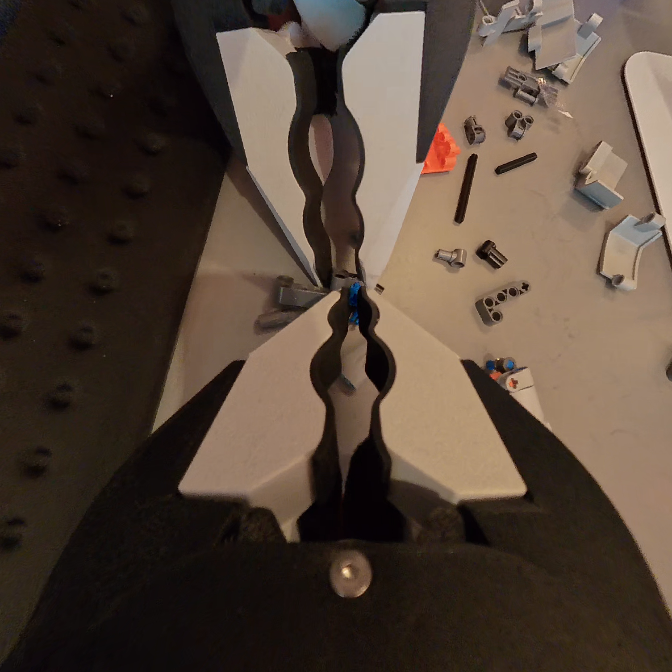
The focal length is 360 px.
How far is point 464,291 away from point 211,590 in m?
0.176

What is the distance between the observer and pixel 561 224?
0.210m

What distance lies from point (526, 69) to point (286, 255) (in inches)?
8.51

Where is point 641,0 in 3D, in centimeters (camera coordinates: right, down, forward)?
(24.8, -27.3, 27.0)

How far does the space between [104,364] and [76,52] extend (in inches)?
5.53

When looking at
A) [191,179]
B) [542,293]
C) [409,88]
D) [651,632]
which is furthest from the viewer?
[542,293]

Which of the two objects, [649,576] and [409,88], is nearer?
[649,576]

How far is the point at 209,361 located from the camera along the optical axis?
6.46 inches

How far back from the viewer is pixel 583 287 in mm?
204

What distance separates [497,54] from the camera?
0.760 feet

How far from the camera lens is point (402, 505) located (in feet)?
0.243

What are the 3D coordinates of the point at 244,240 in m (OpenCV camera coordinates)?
(-0.044, -0.048, 0.178)

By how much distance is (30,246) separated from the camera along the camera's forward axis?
0.142 metres

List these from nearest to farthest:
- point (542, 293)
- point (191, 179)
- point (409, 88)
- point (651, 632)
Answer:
point (651, 632)
point (409, 88)
point (191, 179)
point (542, 293)

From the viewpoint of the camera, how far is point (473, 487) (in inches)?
2.52

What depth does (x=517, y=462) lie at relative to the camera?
68 millimetres

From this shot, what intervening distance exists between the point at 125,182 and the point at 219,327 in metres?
0.071

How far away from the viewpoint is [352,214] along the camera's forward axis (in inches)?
7.51

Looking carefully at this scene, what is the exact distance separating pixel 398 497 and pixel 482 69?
272 millimetres

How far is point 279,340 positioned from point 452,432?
52mm

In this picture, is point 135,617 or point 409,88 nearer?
point 135,617

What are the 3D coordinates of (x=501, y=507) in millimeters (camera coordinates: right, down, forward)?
(29, 29, 61)
